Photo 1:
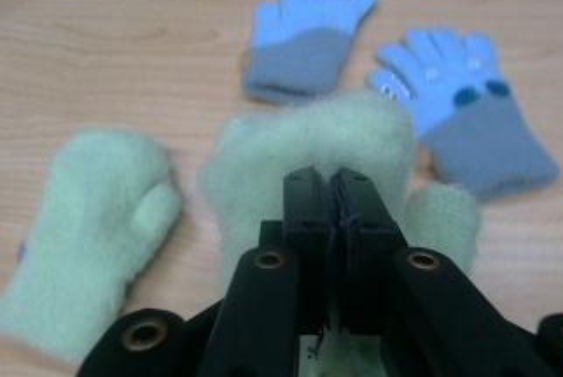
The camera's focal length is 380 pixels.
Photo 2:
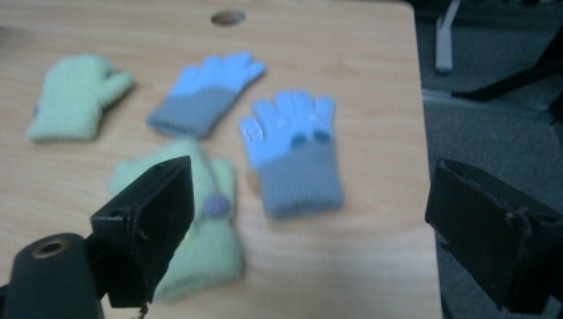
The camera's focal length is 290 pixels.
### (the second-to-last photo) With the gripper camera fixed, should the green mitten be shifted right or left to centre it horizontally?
right

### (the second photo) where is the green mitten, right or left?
left

